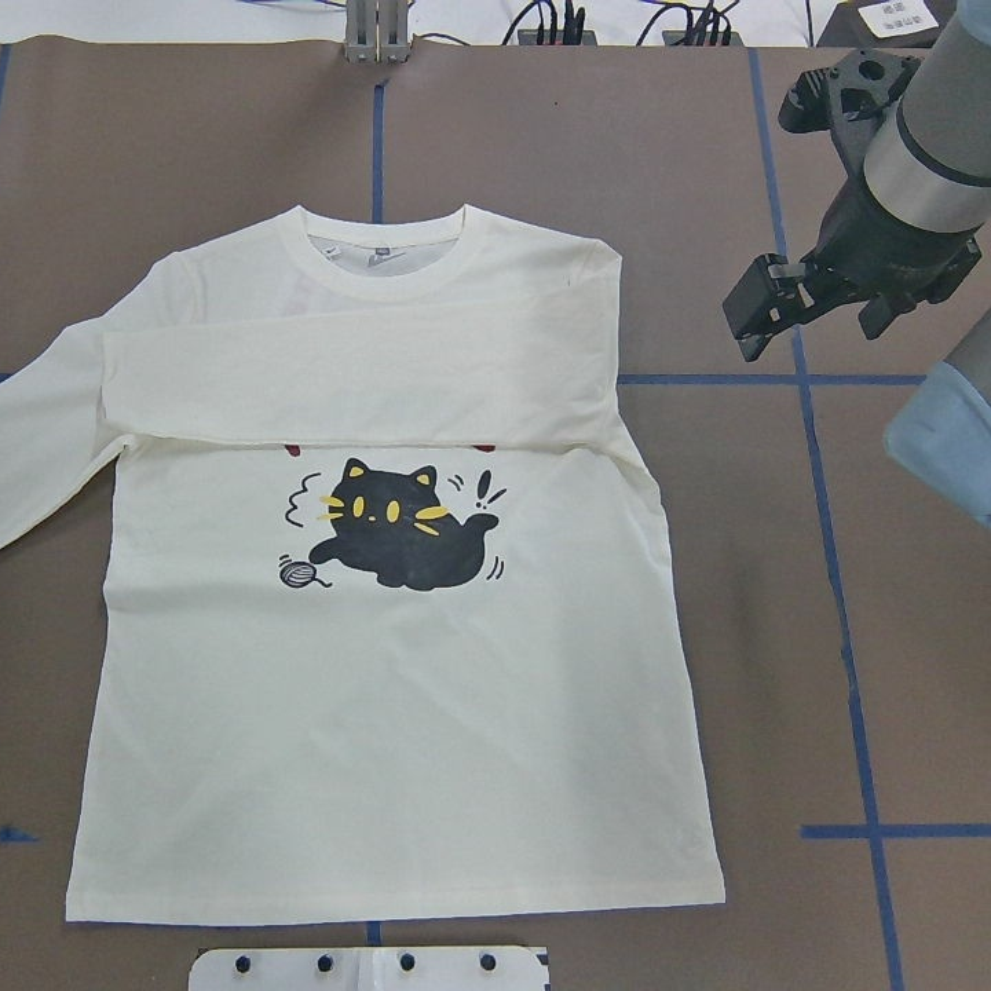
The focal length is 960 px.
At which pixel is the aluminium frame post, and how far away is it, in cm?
(376, 32), 99.4 cm
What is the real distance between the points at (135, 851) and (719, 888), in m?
0.450
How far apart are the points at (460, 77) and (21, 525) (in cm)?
64.4
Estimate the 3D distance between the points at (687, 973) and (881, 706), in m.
0.268
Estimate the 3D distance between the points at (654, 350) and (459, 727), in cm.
40.0
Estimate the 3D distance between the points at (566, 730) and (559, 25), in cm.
80.9
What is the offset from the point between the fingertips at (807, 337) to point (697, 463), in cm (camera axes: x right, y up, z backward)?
-2.4, -8.4, -18.0
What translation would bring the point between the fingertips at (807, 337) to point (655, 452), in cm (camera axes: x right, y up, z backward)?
-6.0, -7.4, -18.3
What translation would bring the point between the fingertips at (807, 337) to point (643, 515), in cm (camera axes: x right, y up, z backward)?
-7.8, -13.1, -15.8
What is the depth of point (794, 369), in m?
0.904
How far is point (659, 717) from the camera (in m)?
0.788
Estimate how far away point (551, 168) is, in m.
0.986
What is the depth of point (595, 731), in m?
0.787
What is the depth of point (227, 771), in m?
0.767
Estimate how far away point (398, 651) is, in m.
0.801
